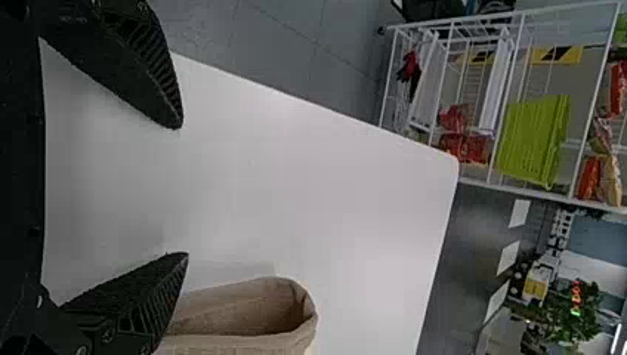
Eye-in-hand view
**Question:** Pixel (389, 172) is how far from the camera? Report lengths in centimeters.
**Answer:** 35.2 centimeters

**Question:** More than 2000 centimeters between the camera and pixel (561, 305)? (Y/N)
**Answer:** N

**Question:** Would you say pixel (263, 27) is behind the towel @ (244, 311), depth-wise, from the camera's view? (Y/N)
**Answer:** Y

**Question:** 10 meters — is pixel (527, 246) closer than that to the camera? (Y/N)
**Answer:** Y

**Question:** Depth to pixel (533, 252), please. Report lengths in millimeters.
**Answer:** 8727 millimeters

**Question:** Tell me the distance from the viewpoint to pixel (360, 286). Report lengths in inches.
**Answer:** 14.0 inches

